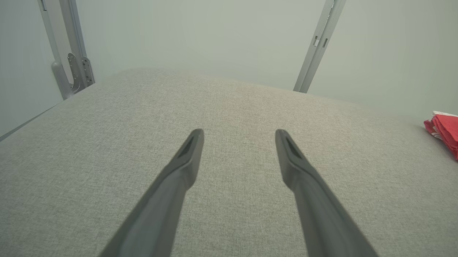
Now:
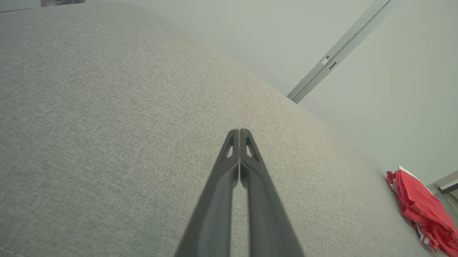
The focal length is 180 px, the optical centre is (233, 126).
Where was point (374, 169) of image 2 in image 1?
[408, 124]
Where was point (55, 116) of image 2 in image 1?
[94, 179]
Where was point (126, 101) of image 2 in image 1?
[144, 149]
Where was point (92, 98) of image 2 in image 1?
[117, 156]
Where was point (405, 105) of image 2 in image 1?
[418, 47]
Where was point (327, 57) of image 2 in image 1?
[316, 38]
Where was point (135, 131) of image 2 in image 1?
[157, 170]
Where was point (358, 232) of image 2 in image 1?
[404, 194]
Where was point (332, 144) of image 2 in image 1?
[350, 117]
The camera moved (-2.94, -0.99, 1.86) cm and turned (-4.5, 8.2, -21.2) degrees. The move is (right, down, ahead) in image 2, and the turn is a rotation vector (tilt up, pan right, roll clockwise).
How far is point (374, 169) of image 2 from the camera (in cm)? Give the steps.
In image 1: (408, 124)
Lens distortion: too large to triangulate
Estimated depth ≈ 47.4 cm
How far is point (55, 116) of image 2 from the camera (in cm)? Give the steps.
In image 1: (94, 179)
Lens distortion: too large to triangulate
Estimated depth ≈ 14.2 cm
